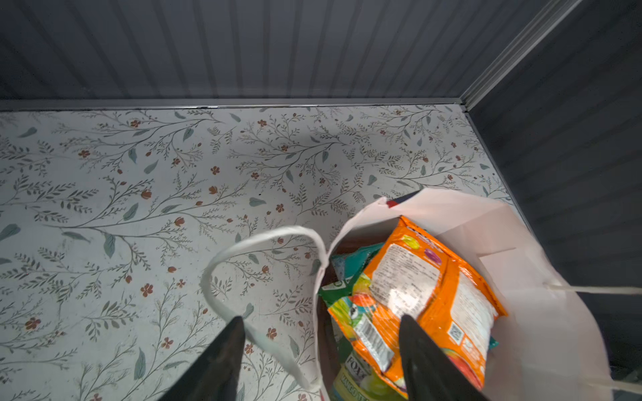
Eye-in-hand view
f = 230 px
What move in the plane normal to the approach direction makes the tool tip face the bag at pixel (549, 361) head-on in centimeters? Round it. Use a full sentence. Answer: Aligning the claw with the bag at pixel (549, 361) in the gripper's frame takes 18cm to the right and 10cm down.
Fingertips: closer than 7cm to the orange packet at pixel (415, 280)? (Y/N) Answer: N
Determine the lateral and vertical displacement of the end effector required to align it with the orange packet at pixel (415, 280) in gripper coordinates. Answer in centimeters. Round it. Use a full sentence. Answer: Aligning the claw with the orange packet at pixel (415, 280) in the gripper's frame takes 8cm to the right and 6cm down.
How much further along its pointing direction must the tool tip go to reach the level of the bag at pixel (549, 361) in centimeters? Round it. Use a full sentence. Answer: The forward offset of the bag at pixel (549, 361) from the gripper's fingertips along the tool axis is 4cm.
